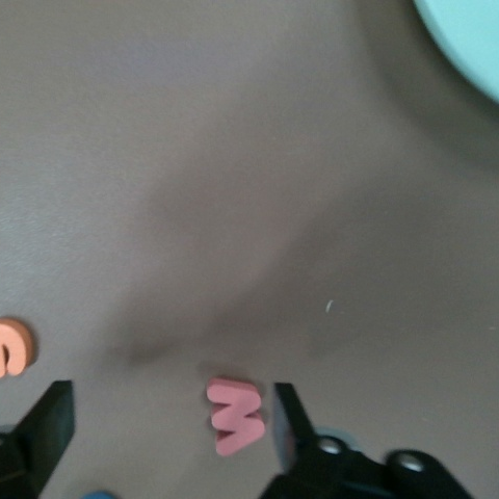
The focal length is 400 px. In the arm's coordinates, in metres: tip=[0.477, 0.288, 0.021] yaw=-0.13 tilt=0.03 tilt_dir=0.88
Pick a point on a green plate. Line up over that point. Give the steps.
Green plate: at (480, 53)
Spot straight below the gripper: (178, 371)
Error right in the image ≈ 0.129 m
Error up in the image ≈ 0.140 m
Image right, in the arm's axes = (cos(yaw), sin(yaw)) = (cos(-0.13), sin(-0.13)) = (0.992, -0.130)
Image up, in the arm's axes = (-sin(yaw), cos(yaw)) = (0.130, 0.992)
Move = error right · image right + error up · image up = 0.129 · (0.992, -0.130) + 0.140 · (0.130, 0.992) = (0.146, 0.122) m
Goal = tip + move = (0.477, 0.288) + (0.146, 0.122) = (0.623, 0.410) m
Length of the move = √(0.146² + 0.122²) = 0.190 m
Lined up already (within 0.02 m)? 0.190 ≥ 0.02, so no
